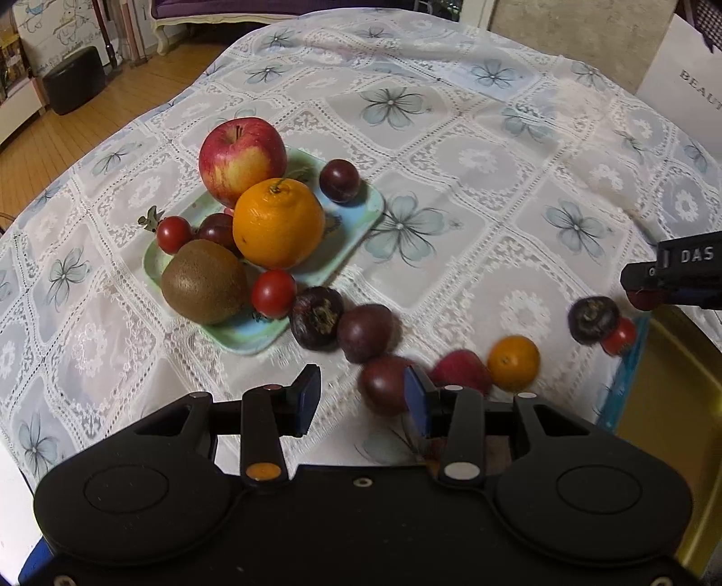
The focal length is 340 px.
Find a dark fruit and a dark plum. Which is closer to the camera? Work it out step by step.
Dark fruit: pixel (316, 318), depth ≈ 21.7 cm
Dark plum: pixel (384, 383), depth ≈ 19.3 cm
Comparison: 19.3 < 21.7
Answer: dark plum
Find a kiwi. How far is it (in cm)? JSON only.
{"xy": [203, 282], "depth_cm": 20.3}
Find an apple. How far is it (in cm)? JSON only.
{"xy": [242, 158], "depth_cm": 22.7}
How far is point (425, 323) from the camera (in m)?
0.240
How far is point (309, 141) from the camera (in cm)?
32.6
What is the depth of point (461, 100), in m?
0.353
